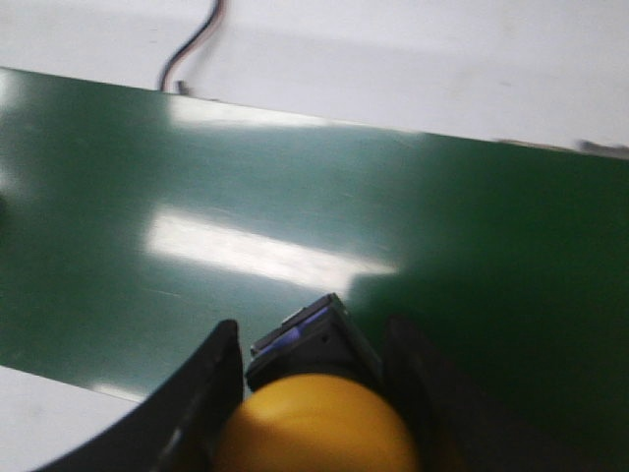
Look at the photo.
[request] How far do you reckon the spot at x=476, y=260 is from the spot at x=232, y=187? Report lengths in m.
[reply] The distance is about 0.116 m.
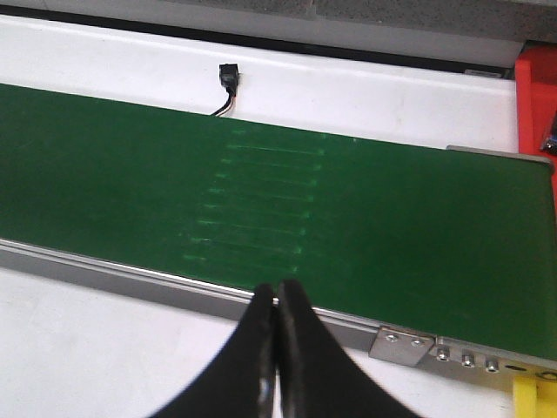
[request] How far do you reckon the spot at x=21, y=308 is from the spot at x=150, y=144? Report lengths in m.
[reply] The distance is about 0.176 m.
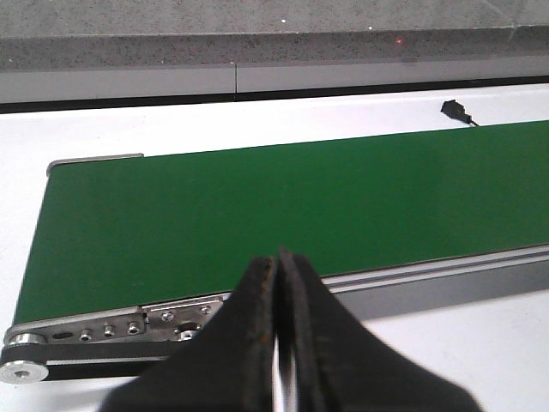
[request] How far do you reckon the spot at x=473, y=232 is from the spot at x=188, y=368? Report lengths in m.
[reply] The distance is about 0.317 m.
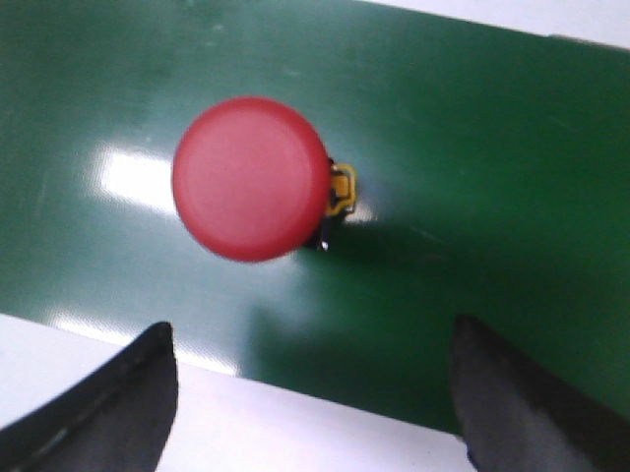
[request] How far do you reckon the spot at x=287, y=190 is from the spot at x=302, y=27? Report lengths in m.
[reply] The distance is about 0.123 m.
